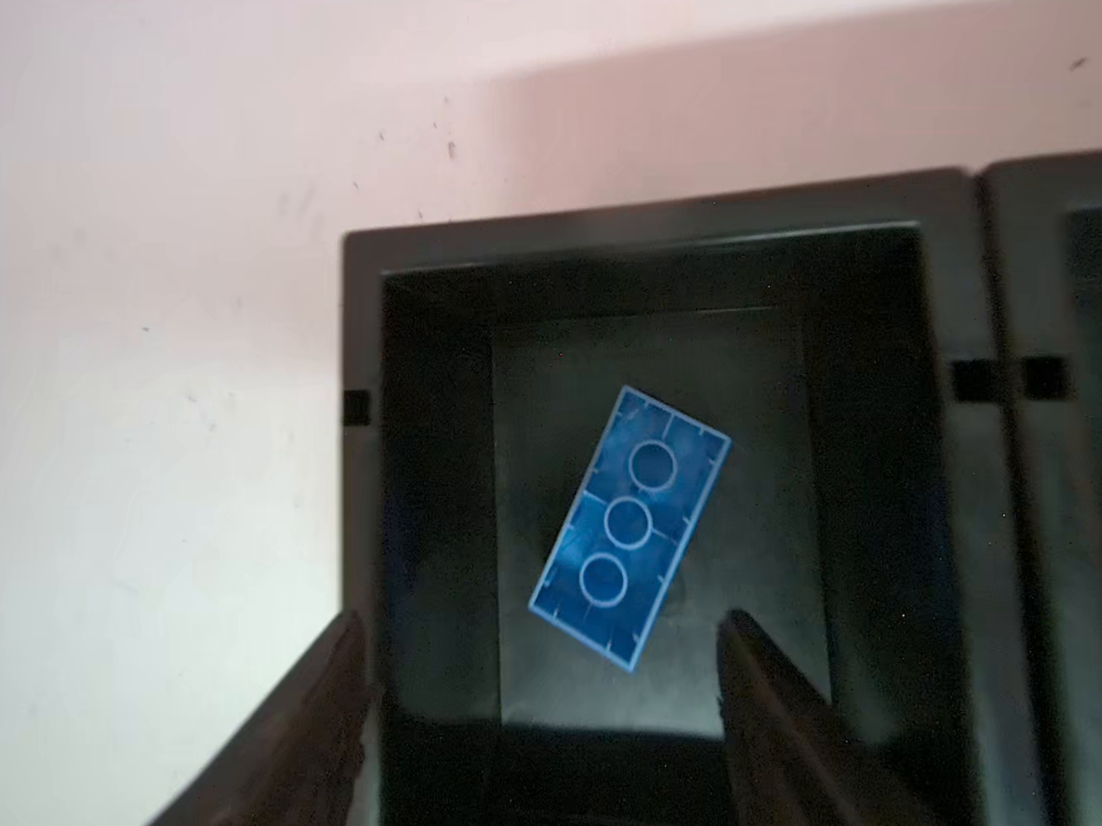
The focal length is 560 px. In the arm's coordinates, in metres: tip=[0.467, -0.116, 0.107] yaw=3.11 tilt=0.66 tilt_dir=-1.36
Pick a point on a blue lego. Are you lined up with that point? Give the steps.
Blue lego: pixel (632, 529)
Spot straight below the gripper: (578, 568)
Gap right in the picture: about 0.015 m
Gap up in the picture: about 0.010 m
Picture right, in the arm's axes = (cos(yaw), sin(yaw)) = (cos(3.11), sin(3.11)) = (-1.000, 0.032)
Picture up, in the arm's axes = (-sin(yaw), cos(yaw)) = (-0.032, -1.000)
Move = gap right * picture right + gap up * picture up = 0.015 * (-1.000, 0.032) + 0.010 * (-0.032, -1.000) = (-0.015, -0.010) m
Goal = tip + move = (0.467, -0.116) + (-0.015, -0.010) = (0.452, -0.126) m
Length of the move = sqrt((-0.015)^2 + (-0.010)^2) = 0.018 m
Lined up (within 0.02 m)? 0.018 < 0.02, so yes
